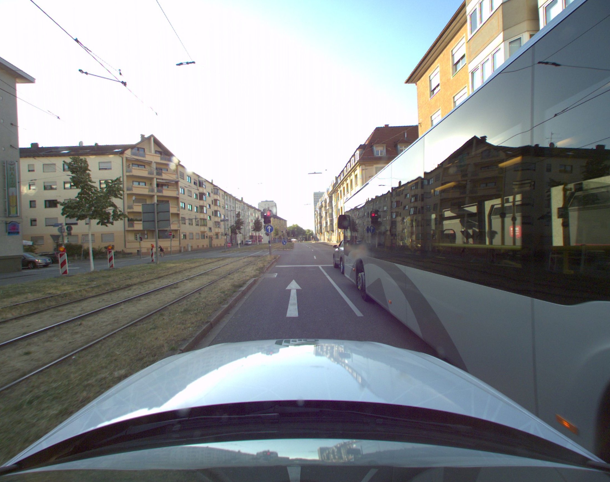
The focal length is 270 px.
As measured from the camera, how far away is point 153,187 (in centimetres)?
4166

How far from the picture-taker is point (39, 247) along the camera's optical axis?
39.4m

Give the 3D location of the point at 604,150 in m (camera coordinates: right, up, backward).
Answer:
(3.46, 1.04, -3.27)

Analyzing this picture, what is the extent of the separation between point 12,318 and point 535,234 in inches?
357

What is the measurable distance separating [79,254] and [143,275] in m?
34.1

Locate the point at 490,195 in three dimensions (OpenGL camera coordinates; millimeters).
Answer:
(3740, 906, -5611)

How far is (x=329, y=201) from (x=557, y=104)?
6456 centimetres

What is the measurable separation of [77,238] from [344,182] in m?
44.1

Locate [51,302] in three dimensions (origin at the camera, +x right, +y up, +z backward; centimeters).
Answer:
(-725, -172, -732)

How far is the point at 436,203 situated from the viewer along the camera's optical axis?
4854mm

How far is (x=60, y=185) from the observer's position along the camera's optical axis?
3952cm

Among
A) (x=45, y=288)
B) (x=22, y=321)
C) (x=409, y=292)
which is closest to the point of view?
(x=409, y=292)

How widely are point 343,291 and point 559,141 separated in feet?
18.1

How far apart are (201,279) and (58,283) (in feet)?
18.6

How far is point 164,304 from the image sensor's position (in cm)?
647

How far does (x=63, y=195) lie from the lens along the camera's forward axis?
39561mm

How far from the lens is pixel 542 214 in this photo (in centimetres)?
176

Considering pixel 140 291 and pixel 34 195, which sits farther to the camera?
pixel 34 195

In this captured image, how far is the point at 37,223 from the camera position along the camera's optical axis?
39.4 m

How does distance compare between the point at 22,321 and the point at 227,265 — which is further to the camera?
the point at 227,265

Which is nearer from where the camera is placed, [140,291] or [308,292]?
[308,292]

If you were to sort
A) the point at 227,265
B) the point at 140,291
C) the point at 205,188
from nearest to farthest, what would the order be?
the point at 140,291
the point at 227,265
the point at 205,188

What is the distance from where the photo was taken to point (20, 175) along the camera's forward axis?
1933 cm
